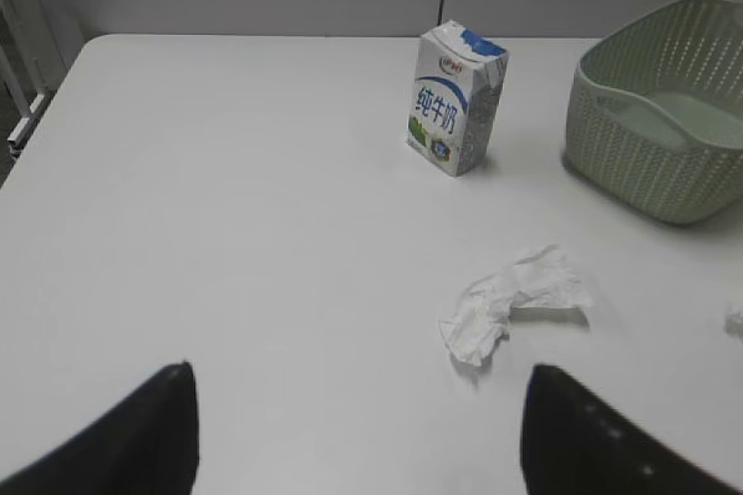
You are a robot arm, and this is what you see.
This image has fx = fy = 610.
**Want the white waste paper wad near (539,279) farther from the image centre? Push it from which side, right or left?**
left

**Hit the white waste paper wad from its right side, as seen in the image: would it move toward the picture's middle?**
yes

